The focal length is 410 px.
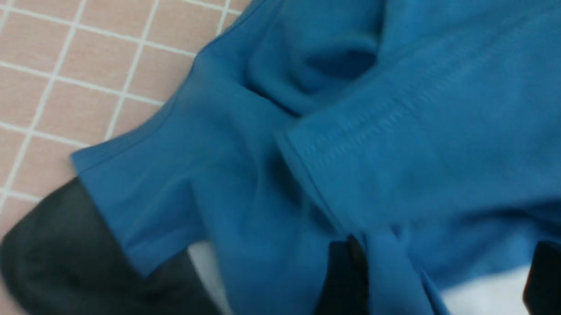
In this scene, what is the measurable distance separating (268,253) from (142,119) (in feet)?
0.399

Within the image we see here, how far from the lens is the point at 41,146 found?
0.862 feet

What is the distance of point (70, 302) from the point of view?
0.774 feet

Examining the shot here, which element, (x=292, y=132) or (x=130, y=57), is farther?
(x=130, y=57)

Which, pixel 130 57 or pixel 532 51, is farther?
pixel 130 57

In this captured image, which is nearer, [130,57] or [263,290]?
[263,290]

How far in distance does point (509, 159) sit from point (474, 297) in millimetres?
89

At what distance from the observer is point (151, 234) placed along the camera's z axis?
0.243 metres

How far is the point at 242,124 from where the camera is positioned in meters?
0.239

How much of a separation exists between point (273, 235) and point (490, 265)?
0.410 ft

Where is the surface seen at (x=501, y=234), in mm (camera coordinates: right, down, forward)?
(126, 44, 232)

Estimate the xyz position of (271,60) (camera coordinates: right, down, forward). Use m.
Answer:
(-0.006, -0.059, 0.255)

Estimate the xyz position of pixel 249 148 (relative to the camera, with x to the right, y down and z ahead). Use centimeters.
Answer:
(-1.8, -0.5, 23.7)

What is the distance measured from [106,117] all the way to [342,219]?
0.171 m

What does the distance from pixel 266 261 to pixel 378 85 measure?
108mm

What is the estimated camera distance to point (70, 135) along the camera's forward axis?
26.5cm

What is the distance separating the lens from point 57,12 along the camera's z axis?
0.287 m

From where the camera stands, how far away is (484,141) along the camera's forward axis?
0.198 meters

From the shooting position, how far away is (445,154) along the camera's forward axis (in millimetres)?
197

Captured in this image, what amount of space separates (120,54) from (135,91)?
2.9cm

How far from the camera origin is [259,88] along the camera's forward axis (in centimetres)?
25.2
